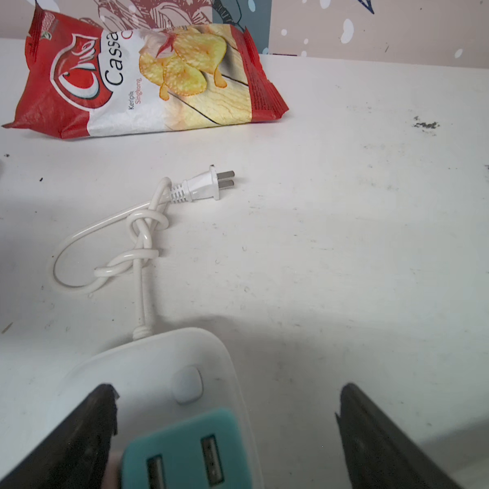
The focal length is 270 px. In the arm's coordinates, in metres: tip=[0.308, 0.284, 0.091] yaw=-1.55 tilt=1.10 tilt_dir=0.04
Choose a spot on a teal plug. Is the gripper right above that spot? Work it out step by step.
Teal plug: at (188, 448)
Spot straight below the gripper: (224, 399)
Gap right in the picture: about -0.012 m
Gap up in the picture: about -0.013 m
Picture right, in the arm's axes = (cos(yaw), sin(yaw)) = (cos(-1.55), sin(-1.55)) = (0.021, -1.000)
Picture up, in the arm's axes = (-sin(yaw), cos(yaw)) = (1.000, 0.021)
Move = gap right * picture right + gap up * picture up = -0.012 * (0.021, -1.000) + (-0.013) * (1.000, 0.021) = (-0.013, 0.012) m
Target = tip + move = (0.308, 0.284) + (-0.013, 0.012) = (0.295, 0.296) m
Length of the move = sqrt((-0.013)^2 + 0.012^2) = 0.018 m
Lined up (within 0.02 m)? 0.018 < 0.02, so yes
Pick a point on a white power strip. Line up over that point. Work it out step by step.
White power strip: at (159, 368)
Spot straight below the gripper: (224, 399)
Gap right in the picture: about -0.038 m
Gap up in the picture: about 0.021 m
Picture right, in the arm's axes = (cos(yaw), sin(yaw)) = (cos(-1.55), sin(-1.55)) = (0.021, -1.000)
Picture up, in the arm's axes = (-sin(yaw), cos(yaw)) = (1.000, 0.021)
Move = gap right * picture right + gap up * picture up = -0.038 * (0.021, -1.000) + 0.021 * (1.000, 0.021) = (0.020, 0.038) m
Target = tip + move = (0.308, 0.284) + (0.020, 0.038) = (0.328, 0.322) m
Length of the move = sqrt(0.020^2 + 0.038^2) = 0.043 m
Lined up before the move (within 0.02 m)? 0.043 >= 0.02, so no
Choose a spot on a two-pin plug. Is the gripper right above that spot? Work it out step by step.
Two-pin plug: at (205, 183)
Spot straight below the gripper: (224, 399)
Gap right in the picture: about -0.019 m
Gap up in the picture: about 0.165 m
Picture right, in the arm's axes = (cos(yaw), sin(yaw)) = (cos(-1.55), sin(-1.55)) = (0.021, -1.000)
Picture up, in the arm's axes = (-sin(yaw), cos(yaw)) = (1.000, 0.021)
Move = gap right * picture right + gap up * picture up = -0.019 * (0.021, -1.000) + 0.165 * (1.000, 0.021) = (0.165, 0.022) m
Target = tip + move = (0.308, 0.284) + (0.165, 0.022) = (0.473, 0.306) m
Length of the move = sqrt(0.165^2 + 0.022^2) = 0.166 m
Lined up (within 0.02 m)? 0.166 >= 0.02, so no
